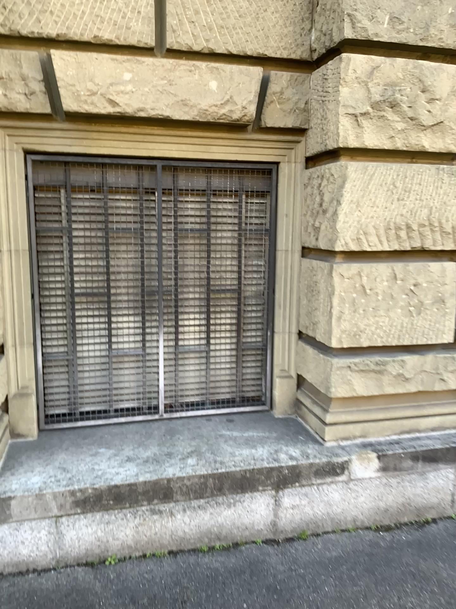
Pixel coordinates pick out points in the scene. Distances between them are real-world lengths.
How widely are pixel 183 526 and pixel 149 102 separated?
2116 millimetres

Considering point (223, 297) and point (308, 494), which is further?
point (223, 297)

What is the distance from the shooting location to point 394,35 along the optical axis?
2.59 metres

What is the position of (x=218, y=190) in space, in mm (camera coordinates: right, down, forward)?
(-51, -641, 3027)

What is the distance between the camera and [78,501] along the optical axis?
2.36 m

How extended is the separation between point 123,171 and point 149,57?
612 millimetres

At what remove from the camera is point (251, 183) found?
306cm

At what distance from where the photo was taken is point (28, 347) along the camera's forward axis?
2764 millimetres

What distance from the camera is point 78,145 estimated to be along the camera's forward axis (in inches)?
104

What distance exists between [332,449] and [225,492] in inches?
24.4

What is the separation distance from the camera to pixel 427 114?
8.55 ft

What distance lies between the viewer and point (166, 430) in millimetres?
2904

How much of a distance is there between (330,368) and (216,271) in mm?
929

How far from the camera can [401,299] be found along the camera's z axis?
272cm

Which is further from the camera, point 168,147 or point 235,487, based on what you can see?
point 168,147

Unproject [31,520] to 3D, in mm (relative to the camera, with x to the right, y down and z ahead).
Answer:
(-896, 1018, 2314)

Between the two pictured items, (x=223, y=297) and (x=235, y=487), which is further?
(x=223, y=297)

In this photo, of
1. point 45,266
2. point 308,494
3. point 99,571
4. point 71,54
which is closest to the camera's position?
point 99,571

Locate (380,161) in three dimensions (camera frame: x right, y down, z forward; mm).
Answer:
(780, -693, 2584)

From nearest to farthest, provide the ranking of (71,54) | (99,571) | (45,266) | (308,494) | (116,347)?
(99,571), (71,54), (308,494), (45,266), (116,347)

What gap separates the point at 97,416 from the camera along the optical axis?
3072 mm

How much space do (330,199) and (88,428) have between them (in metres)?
1.89

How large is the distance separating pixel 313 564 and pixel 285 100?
94.3 inches
